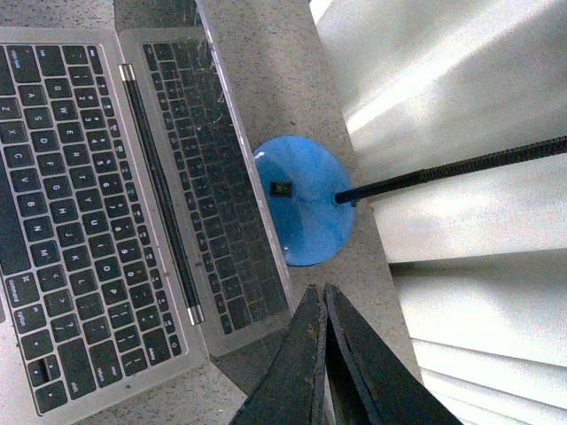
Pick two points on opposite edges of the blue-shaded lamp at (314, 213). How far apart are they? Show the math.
True size ≈ 13.7 cm
Edges: (291, 135), (328, 257)
Size in the image = √((328 - 291)² + (257 - 135)²) = 127 px
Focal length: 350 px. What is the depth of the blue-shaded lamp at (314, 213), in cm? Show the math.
Depth = focal length · true size / size in the image = 350 · 13.7 / 127 = 37.8 cm
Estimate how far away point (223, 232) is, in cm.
18.5
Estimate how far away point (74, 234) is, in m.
0.271
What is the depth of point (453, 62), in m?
0.299
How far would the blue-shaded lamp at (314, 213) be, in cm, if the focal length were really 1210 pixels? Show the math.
Depth = focal length · true size / size in the image = 1210 · 13.7 / 127 = 130.5 cm
